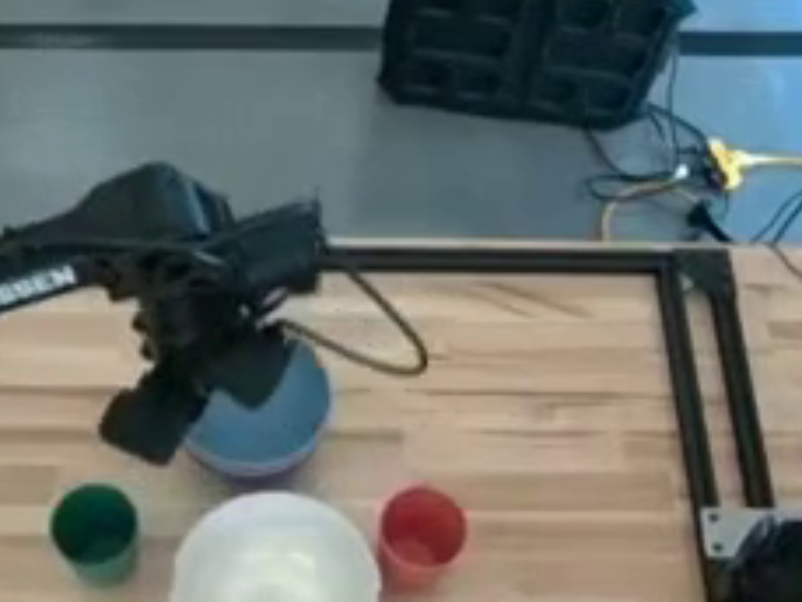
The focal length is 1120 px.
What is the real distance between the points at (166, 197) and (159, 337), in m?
0.140
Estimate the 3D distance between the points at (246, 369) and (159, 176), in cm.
17.7
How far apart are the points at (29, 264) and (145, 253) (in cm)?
7.4
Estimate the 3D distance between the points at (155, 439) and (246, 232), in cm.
17.3
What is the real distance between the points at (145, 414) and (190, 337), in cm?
7.5
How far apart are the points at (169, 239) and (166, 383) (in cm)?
19.0
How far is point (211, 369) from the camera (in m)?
0.834
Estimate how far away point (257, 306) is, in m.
0.890
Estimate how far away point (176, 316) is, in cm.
78.2
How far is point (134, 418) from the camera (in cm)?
84.4
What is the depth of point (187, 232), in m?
0.693
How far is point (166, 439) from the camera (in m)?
0.837
